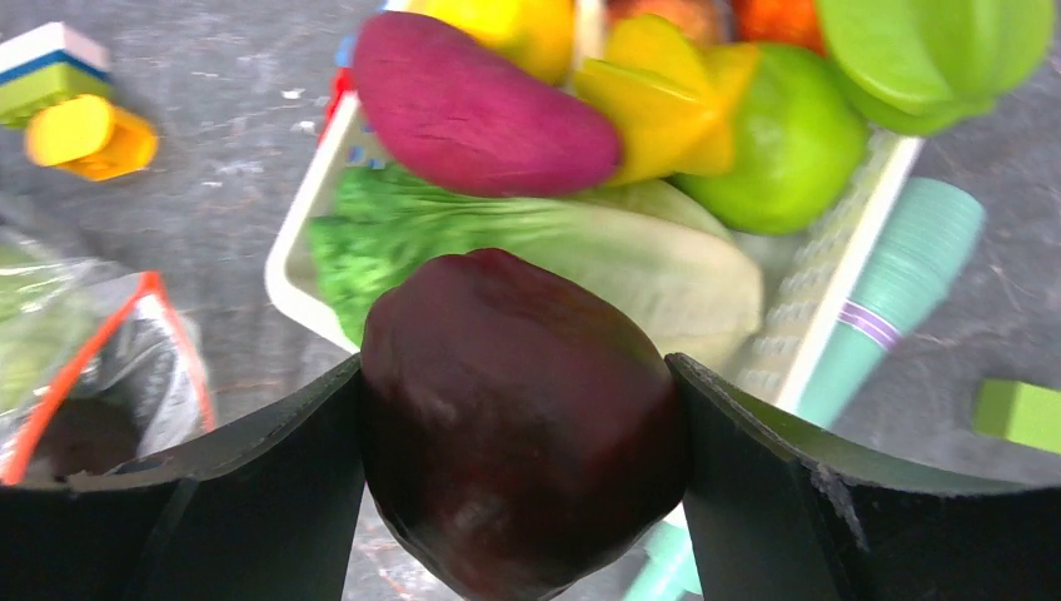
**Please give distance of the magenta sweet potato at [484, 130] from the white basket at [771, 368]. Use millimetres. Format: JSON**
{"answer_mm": 138}

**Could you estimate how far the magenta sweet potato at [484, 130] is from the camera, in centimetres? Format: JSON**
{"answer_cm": 16.3}

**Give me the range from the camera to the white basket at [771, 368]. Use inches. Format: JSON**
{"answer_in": 8.1}

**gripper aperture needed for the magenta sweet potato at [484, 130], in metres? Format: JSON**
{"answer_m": 0.044}

